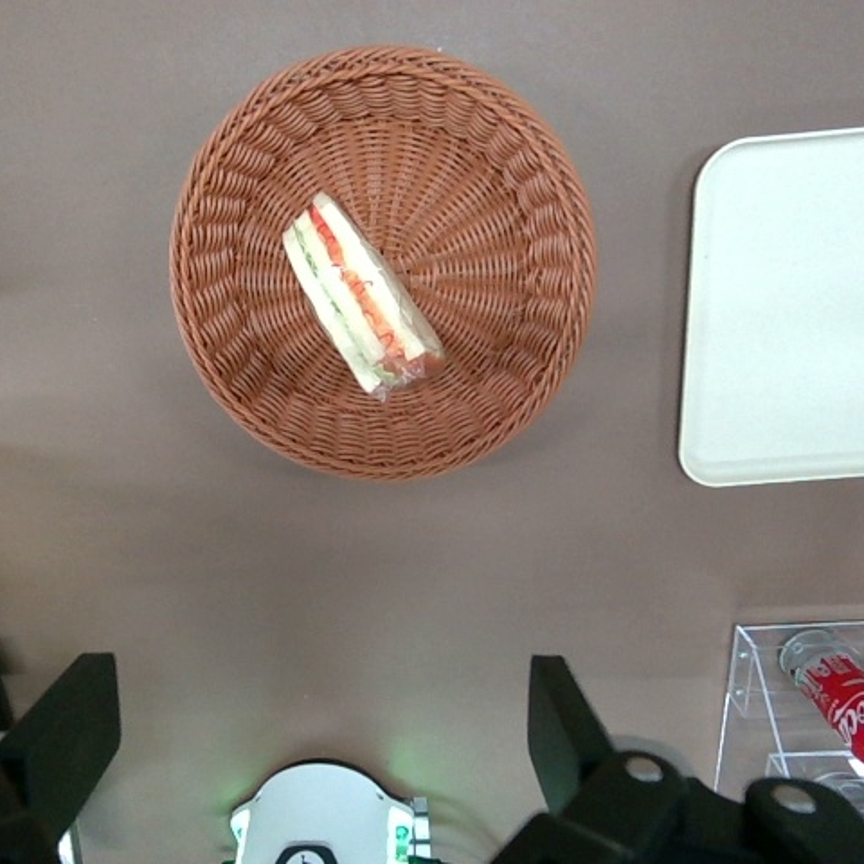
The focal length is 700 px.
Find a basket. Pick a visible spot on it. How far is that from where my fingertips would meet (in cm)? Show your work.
Where the fingertips would meet: at (329, 665), depth ≈ 16.3 cm
Basket: at (512, 368), depth ≈ 52.6 cm
Ahead = object depth - fingertip depth = 52.6 - 16.3 = 36.3 cm
Right of the fingertips ≈ 11.1 cm
Down from the fingertips ≈ -10.8 cm
Distance = sqrt(ahead^2 + right^2 + down^2) = sqrt(36.3^2 + 11.1^2 + (-10.8)^2) = 39.5 cm
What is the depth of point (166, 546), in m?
0.620
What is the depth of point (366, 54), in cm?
43.0
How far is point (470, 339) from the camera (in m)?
0.534
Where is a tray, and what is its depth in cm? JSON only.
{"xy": [818, 306], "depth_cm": 52.9}
